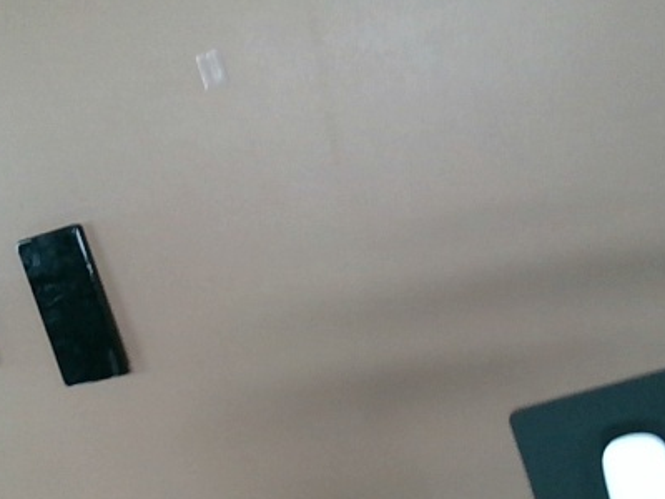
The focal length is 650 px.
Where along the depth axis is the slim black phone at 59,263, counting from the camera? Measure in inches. roughly 24.8 inches
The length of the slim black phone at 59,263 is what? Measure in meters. roughly 0.153 meters
